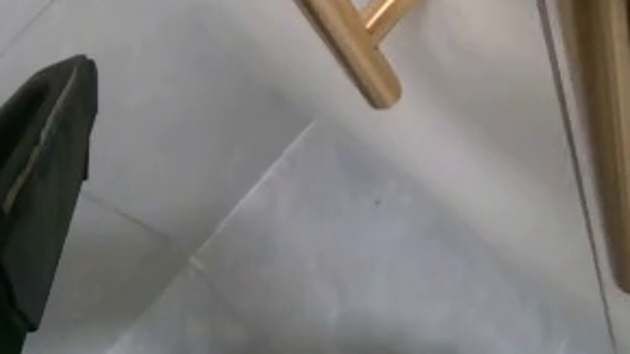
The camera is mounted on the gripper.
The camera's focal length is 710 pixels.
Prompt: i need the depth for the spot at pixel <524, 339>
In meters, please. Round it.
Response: It's about 0.69 meters away.

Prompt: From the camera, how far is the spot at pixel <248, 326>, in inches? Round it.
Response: Roughly 33 inches from the viewpoint.

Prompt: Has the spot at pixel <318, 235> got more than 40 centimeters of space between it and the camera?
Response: yep

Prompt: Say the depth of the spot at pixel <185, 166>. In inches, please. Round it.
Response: It's about 30 inches away.

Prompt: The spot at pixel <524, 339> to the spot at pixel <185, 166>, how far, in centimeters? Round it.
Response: 38 centimeters or so.

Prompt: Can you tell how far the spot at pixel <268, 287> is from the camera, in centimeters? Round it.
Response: About 83 centimeters from the camera.

